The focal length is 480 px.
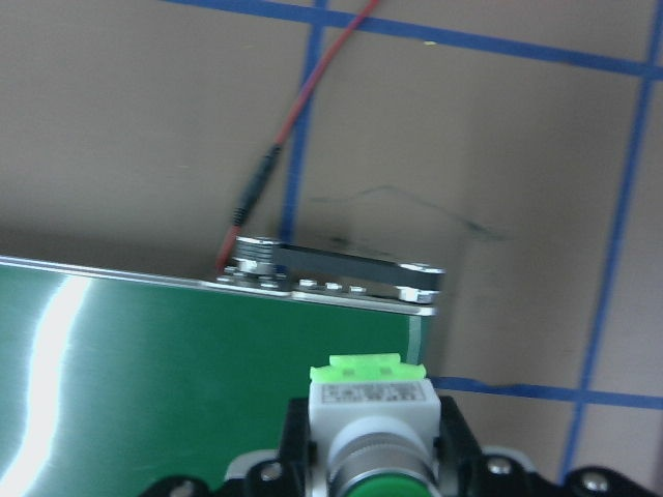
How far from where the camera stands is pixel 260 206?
12.62 inches

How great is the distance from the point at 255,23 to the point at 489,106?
0.538ft

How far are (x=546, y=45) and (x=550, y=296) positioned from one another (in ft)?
0.570

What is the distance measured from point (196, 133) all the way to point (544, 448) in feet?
1.105

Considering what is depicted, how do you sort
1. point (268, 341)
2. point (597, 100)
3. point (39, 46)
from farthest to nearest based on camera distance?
point (597, 100) > point (39, 46) > point (268, 341)

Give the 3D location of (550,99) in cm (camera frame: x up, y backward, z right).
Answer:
(10.1, -32.7, 14.7)

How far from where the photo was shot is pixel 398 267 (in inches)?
10.61

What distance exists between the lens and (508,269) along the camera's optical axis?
33.8cm

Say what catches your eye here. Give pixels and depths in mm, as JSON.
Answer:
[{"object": "button", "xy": [370, 409], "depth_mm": 140}]

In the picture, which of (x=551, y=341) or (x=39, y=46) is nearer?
(x=39, y=46)

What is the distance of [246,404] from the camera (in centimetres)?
26.3

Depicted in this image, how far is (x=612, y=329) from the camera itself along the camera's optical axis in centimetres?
35.0

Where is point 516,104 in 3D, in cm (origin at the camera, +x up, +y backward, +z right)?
(9.8, -32.6, 12.3)

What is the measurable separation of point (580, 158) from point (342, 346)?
215 mm

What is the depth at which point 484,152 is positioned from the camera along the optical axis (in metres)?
0.328

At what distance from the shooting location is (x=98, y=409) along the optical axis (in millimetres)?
261

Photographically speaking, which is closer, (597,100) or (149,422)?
(149,422)

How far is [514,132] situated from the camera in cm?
32.8
